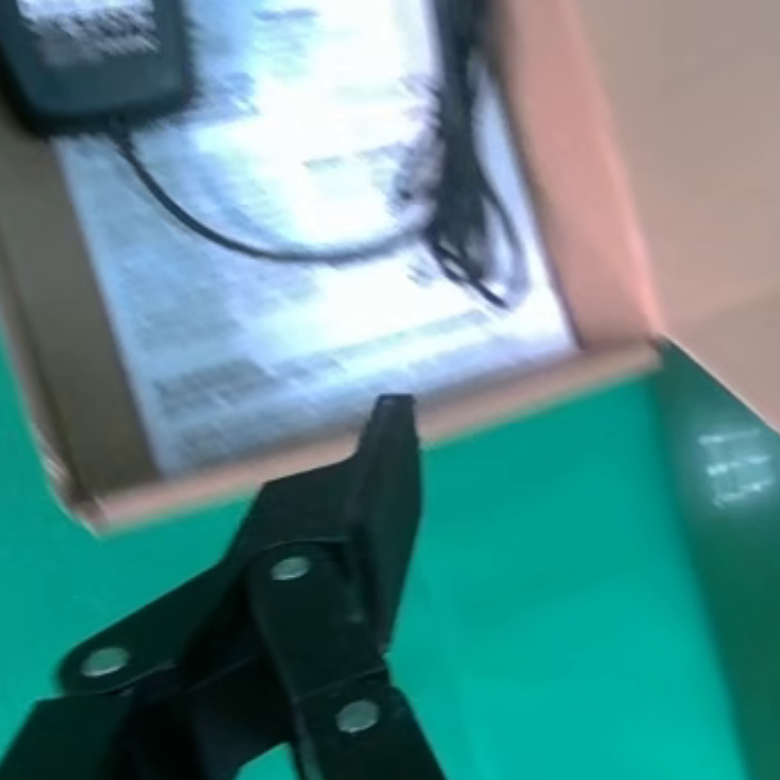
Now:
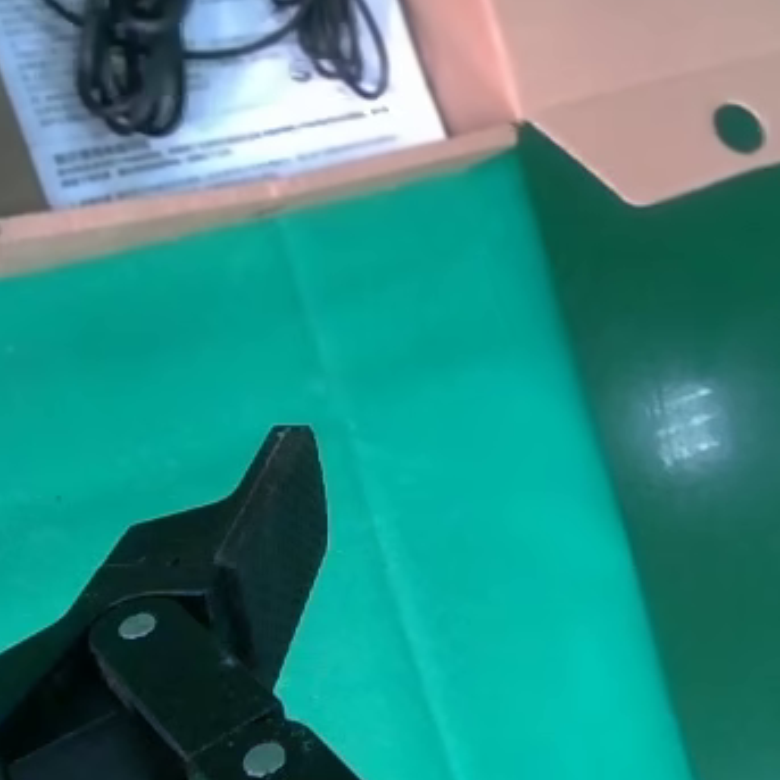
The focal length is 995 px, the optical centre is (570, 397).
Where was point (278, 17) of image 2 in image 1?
[404, 213]
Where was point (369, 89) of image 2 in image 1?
[499, 292]
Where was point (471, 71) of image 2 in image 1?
[607, 279]
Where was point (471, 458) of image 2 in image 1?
[586, 688]
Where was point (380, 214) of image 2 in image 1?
[497, 423]
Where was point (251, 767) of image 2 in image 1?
on the gripper
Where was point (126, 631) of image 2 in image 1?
on the gripper
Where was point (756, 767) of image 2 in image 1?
out of view
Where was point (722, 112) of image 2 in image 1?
out of view
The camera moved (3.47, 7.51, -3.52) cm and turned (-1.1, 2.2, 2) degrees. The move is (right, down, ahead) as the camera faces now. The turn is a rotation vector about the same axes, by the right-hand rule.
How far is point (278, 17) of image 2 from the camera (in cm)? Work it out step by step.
Match in image 1: (404, 213)
Lens distortion: small
With the camera's turn undone = (404, 213) rotated by (1.1, -2.2, -2) degrees = (357, 198)
Disparity in y = 198 − 17 = 181 px
Pixels from centre = 198 − 397 = -199 px
Depth = (focal length × move down − pixels from centre × move ahead) ÷ disparity = (995 × 7.51 − (-199) × (-3.52)) ÷ 181 = (7472.45 − 700.48) ÷ 181 = 6771.97 ÷ 181 = 37.4 cm
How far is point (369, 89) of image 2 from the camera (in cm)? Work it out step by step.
Match in image 1: (499, 292)
Lens distortion: small
With the camera's turn undone = (499, 292) rotated by (1.1, -2.2, -2) degrees = (456, 275)
Disparity in y = 275 − 89 = 186 px
Pixels from centre = 275 − 397 = -122 px
Depth = (focal length × move down − pixels from centre × move ahead) ÷ disparity = (995 × 7.51 − (-122) × (-3.52)) ÷ 186 = (7472.45 − 429.44) ÷ 186 = 7043.01 ÷ 186 = 37.9 cm
